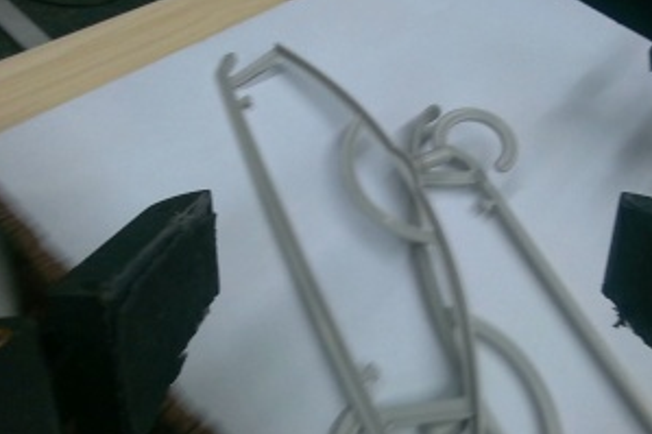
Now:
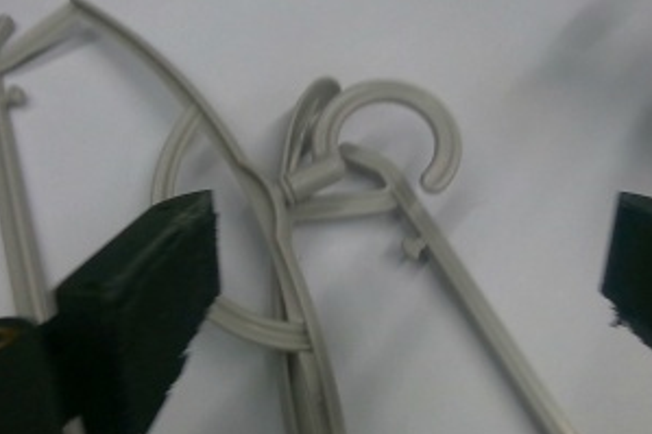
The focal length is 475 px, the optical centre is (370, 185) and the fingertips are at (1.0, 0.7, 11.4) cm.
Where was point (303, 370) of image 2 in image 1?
[430, 255]
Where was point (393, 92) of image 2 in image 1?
[476, 115]
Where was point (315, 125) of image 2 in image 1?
[435, 129]
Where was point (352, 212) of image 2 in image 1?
[450, 182]
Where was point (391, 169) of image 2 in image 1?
[473, 160]
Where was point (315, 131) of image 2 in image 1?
[435, 132]
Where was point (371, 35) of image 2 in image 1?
[455, 81]
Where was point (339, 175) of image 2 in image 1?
[446, 159]
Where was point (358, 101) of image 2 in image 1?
[456, 119]
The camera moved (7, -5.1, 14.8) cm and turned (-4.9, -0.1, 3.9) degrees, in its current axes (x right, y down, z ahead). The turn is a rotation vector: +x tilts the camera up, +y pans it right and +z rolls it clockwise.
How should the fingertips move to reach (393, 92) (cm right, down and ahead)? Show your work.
Same point in image 1: (476, 115)
Lens distortion: small
Corrected for the turn = (476, 115) rotated by (4.9, 0.1, -3.9) degrees = (472, 66)
Disparity in x = 472 - 393 = 79 px
Pixels from centre = 472 - 370 = 102 px
Depth = (focal length * move right - pixels from centre * move ahead) / disparity = (475 * 7 - 102 * 14.8) / 79 = (3325 - 1509.6) / 79 = 1815.4 / 79 = 23.0 cm
Right of the camera = (x - centre x) * depth / focal length = (393 - 370) * 23.0 / 475 = 1.1 cm
Down from the camera = (y - centre y) * depth / focal length = (92 - 185) * 23.0 / 475 = -4.5 cm
Offset = (right, down, depth) - fingertips = (1.1, -4.5, 23.0) - (1.0, 0.7, 11.4) = (0.1, -5.2, 11.6) cm
Between the fingers? no
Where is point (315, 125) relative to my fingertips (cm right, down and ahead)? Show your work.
Same point in image 1: (435, 129)
Lens distortion: small
Corrected for the turn = (435, 129) rotated by (4.9, 0.1, -3.9) degrees = (431, 83)
Disparity in x = 431 - 315 = 116 px
Pixels from centre = 431 - 370 = 61 px
Depth = (focal length * move right - pixels from centre * move ahead) / disparity = (475 * 7 - 61 * 14.8) / 116 = (3325 - 902.8) / 116 = 2422.2 / 116 = 20.9 cm
Right of the camera = (x - centre x) * depth / focal length = (315 - 370) * 20.9 / 475 = -2.4 cm
Down from the camera = (y - centre y) * depth / focal length = (125 - 185) * 20.9 / 475 = -2.6 cm
Offset = (right, down, depth) - fingertips = (-2.4, -2.6, 20.9) - (1.0, 0.7, 11.4) = (-3.4, -3.3, 9.5) cm
Between the fingers? no
